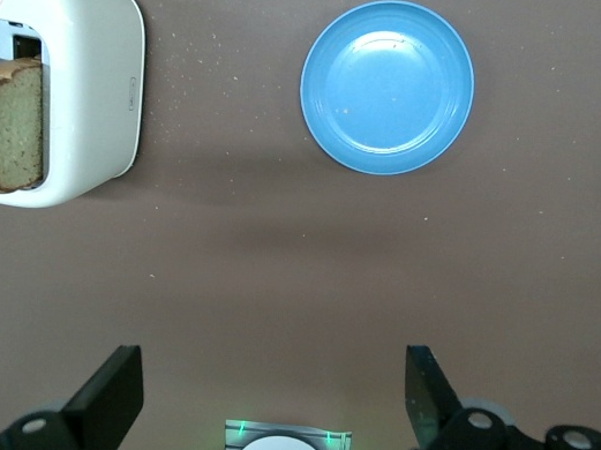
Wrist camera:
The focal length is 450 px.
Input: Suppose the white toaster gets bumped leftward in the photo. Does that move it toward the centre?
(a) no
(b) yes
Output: a
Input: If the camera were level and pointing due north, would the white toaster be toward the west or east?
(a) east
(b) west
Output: b
